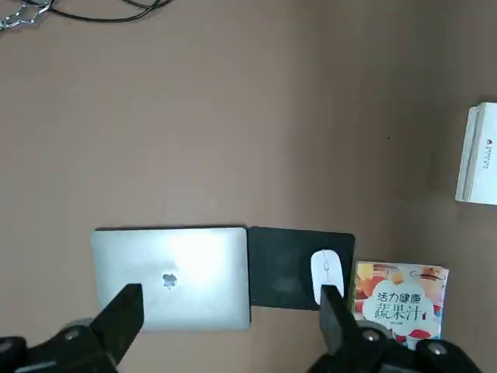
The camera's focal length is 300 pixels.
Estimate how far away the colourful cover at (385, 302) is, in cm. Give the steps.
Actual size ≈ 17.4 cm
Opposite edges: (352, 299), (442, 309)
Apparent size = √((442 − 352)² + (309 − 299)²) = 91 px
Distance = focal length × actual size ÷ apparent size = 300 × 17.4 ÷ 91 = 57.4 cm
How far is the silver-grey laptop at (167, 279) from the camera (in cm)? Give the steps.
Actual size ≈ 30.4 cm
Opposite edges: (96, 281), (248, 278)
Apparent size = √((248 − 96)² + (281 − 278)²) = 152 px
Distance = focal length × actual size ÷ apparent size = 300 × 30.4 ÷ 152 = 60.0 cm
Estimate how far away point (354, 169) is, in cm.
56.3
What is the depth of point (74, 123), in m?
0.565
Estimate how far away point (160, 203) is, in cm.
58.1
